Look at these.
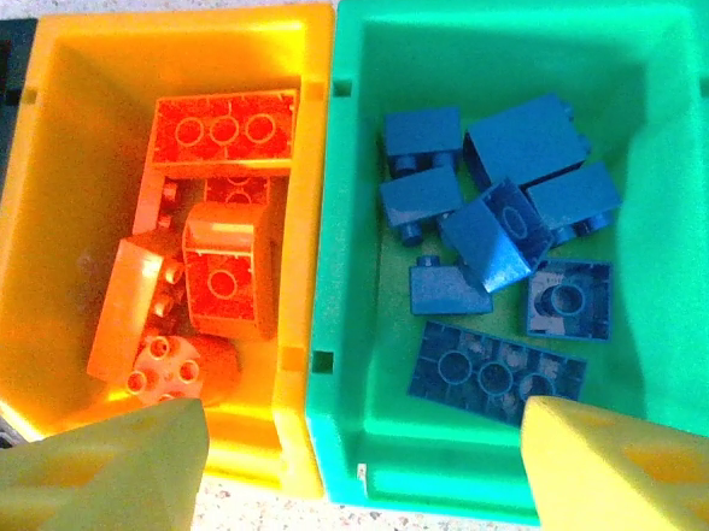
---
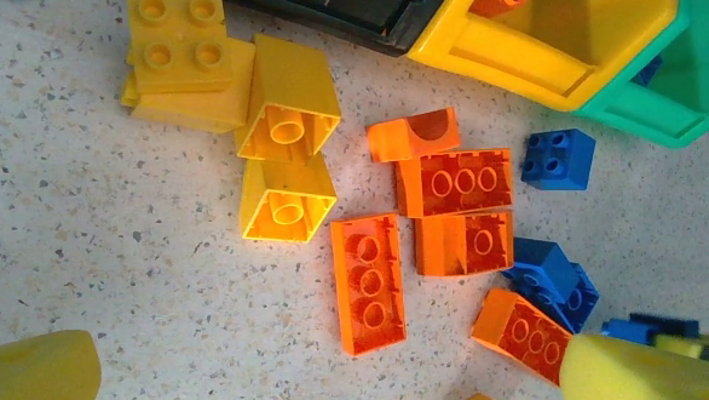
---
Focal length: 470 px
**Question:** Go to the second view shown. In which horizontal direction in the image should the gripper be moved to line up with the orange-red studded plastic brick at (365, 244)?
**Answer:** right

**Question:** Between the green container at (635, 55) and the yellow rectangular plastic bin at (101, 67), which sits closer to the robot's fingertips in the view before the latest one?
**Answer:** the green container

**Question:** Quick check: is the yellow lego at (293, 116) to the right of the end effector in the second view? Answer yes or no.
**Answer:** no

